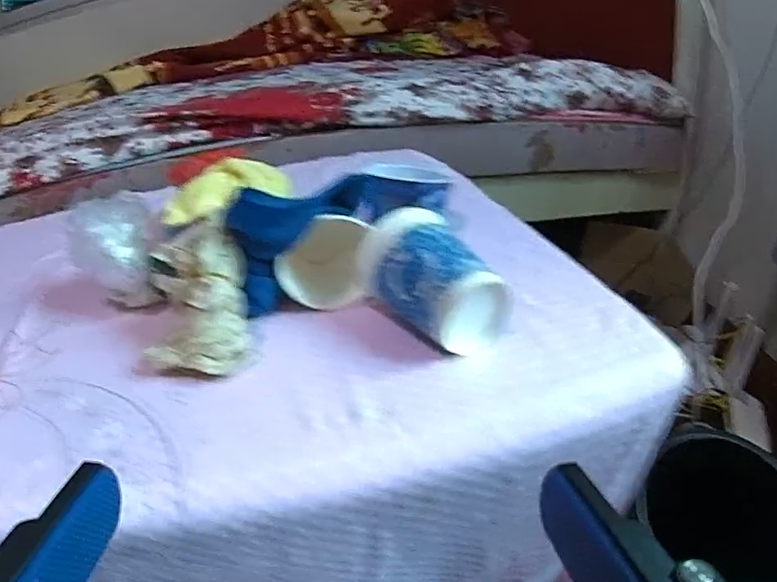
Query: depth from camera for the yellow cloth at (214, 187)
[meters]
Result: about 0.357 m
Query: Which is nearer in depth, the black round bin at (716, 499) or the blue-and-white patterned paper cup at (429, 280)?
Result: the blue-and-white patterned paper cup
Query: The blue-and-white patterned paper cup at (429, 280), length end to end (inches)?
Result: about 4.2 in
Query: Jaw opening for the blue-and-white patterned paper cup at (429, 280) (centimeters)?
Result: about 6.3 cm
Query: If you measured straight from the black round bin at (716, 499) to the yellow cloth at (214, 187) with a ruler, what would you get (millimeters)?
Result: about 669 mm
